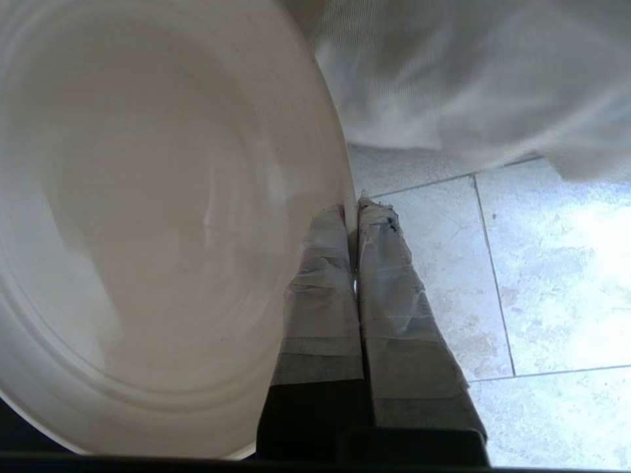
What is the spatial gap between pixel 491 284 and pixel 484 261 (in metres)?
0.04

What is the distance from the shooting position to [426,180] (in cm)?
62.4

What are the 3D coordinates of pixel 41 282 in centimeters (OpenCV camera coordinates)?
(-12.7, 2.2, 19.6)

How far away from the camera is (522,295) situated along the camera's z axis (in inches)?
24.62

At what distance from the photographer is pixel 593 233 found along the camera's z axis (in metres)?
0.58

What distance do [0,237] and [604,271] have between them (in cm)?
67.8

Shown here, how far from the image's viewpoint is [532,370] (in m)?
0.65

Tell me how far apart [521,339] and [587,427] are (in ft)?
0.57

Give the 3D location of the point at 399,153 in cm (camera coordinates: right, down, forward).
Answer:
(12.3, -12.2, 62.3)

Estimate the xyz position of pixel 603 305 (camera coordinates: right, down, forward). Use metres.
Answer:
(0.412, 0.098, 0.598)

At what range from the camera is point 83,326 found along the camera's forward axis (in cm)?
19.5

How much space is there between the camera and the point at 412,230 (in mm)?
647

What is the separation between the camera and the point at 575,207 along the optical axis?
57.9cm

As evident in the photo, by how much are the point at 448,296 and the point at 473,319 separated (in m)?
0.05

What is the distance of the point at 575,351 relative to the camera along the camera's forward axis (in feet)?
2.04

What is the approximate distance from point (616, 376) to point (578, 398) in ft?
0.21

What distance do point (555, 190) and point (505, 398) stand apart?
1.096 ft

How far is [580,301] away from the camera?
60.6 cm
